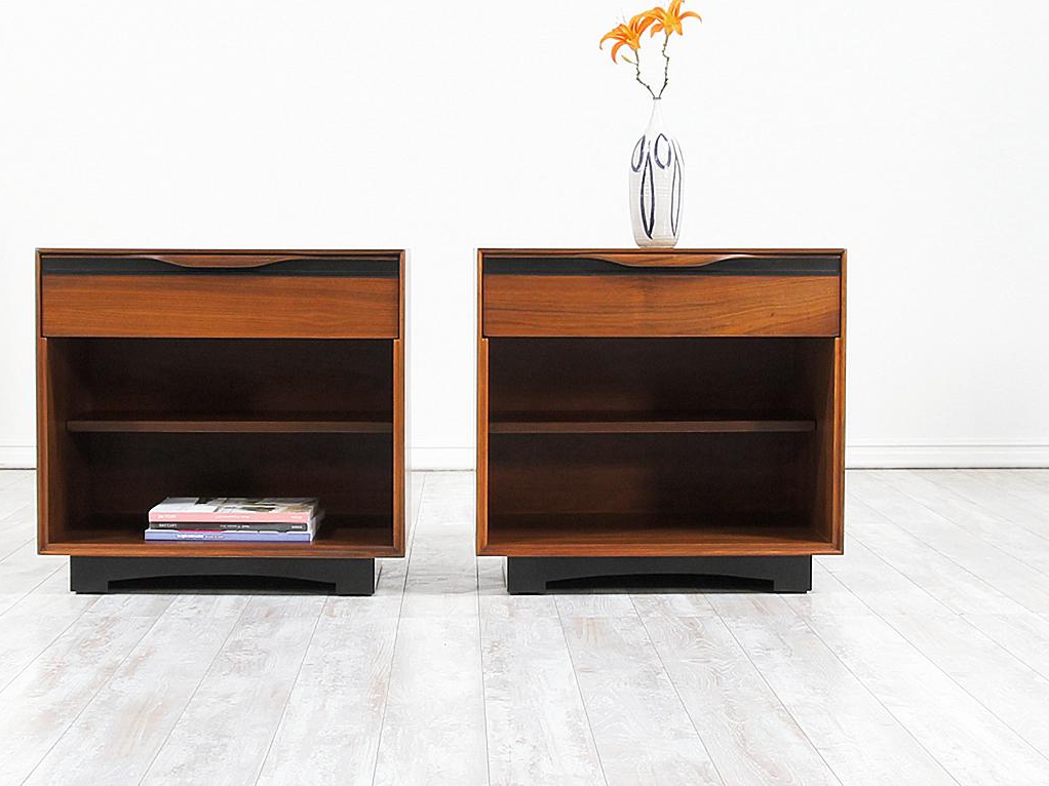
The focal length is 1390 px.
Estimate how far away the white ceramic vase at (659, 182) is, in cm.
277.5
